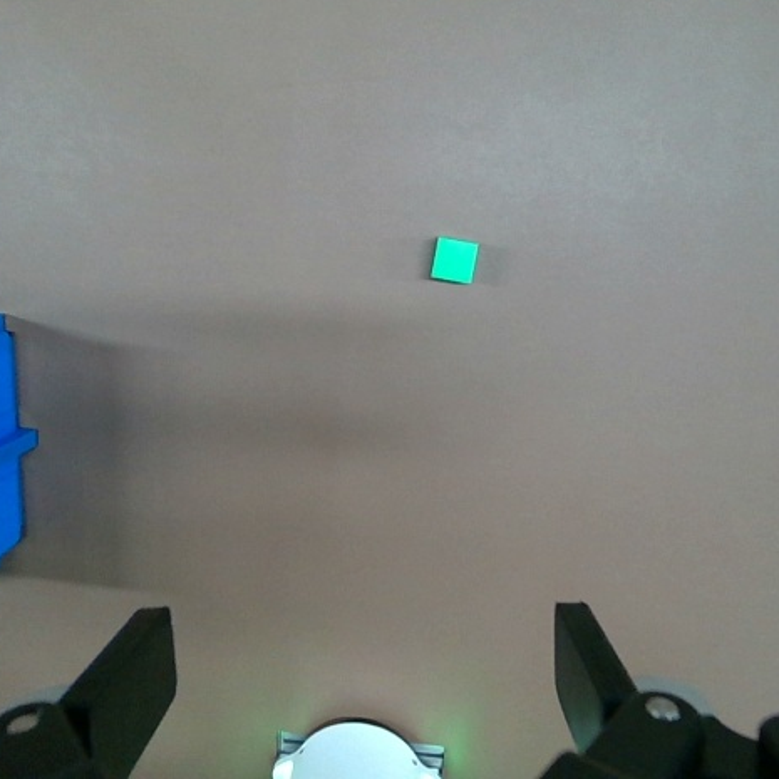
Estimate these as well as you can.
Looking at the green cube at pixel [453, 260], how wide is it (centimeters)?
3.9 centimeters
